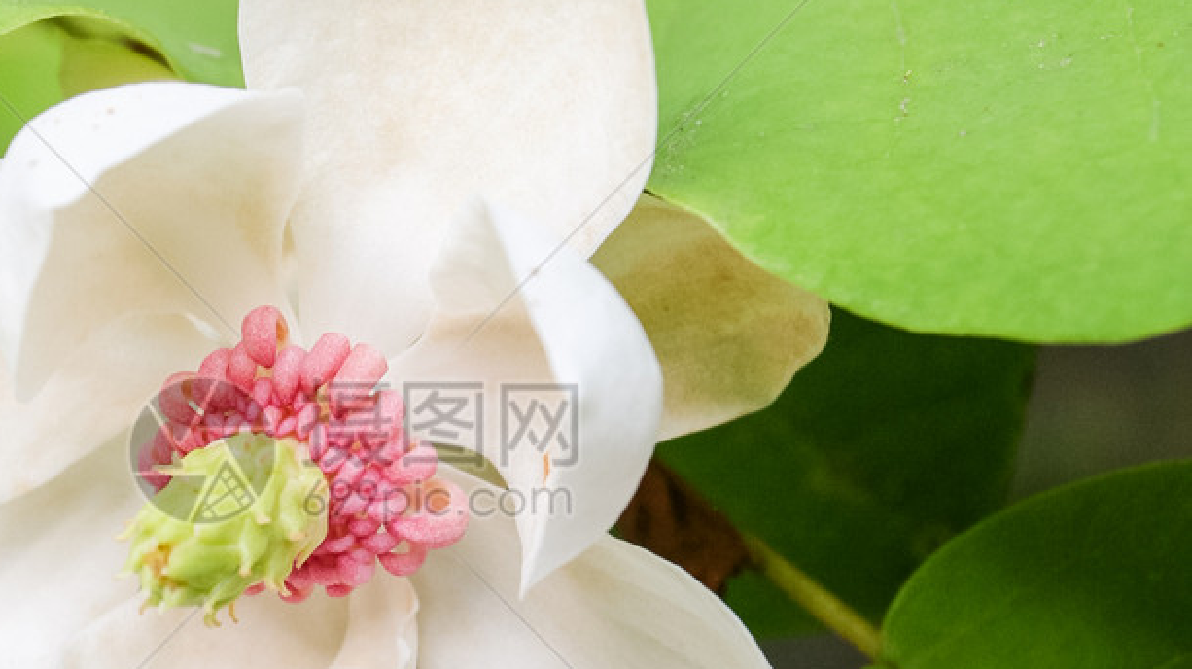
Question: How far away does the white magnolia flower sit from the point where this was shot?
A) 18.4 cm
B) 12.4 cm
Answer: A) 18.4 cm

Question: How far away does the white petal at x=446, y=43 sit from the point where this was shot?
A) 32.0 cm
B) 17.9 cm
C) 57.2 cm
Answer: B) 17.9 cm

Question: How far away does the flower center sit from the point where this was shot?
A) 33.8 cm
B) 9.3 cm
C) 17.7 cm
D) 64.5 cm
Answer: C) 17.7 cm

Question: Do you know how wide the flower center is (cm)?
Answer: 2.1 cm

